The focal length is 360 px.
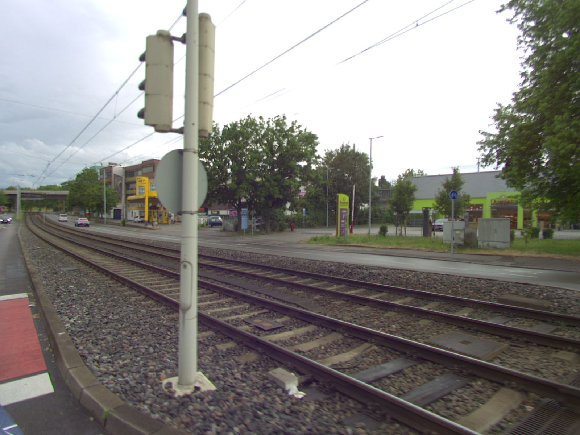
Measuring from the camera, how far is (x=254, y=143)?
116ft

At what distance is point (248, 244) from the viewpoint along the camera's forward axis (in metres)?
27.2

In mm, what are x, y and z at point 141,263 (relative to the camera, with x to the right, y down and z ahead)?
(-5626, 1687, 13343)

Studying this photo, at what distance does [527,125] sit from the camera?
53.0ft

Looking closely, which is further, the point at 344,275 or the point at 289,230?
the point at 289,230

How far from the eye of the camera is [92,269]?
1222 cm

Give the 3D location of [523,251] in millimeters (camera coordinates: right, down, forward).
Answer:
(10696, 1497, 17340)

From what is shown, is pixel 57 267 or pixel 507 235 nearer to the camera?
pixel 57 267

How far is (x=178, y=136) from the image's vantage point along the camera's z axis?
305 cm

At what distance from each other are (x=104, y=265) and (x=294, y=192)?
25.9 meters

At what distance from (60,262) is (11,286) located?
5.86 meters

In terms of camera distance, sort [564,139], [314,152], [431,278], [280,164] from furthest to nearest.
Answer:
[314,152]
[280,164]
[564,139]
[431,278]

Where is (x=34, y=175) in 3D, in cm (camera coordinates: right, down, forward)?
(-2467, -388, 3337)

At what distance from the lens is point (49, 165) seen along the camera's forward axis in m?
34.2

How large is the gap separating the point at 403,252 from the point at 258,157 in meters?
18.5

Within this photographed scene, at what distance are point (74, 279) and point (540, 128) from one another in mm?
18673

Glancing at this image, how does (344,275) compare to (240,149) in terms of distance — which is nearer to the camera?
(344,275)

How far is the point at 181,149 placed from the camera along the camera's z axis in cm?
316

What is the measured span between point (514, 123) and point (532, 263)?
235 inches

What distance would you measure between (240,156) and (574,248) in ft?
92.6

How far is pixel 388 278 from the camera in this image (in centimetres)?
978

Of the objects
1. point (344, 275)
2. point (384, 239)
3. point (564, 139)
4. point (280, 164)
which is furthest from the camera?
point (280, 164)

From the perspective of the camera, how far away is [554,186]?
17763mm
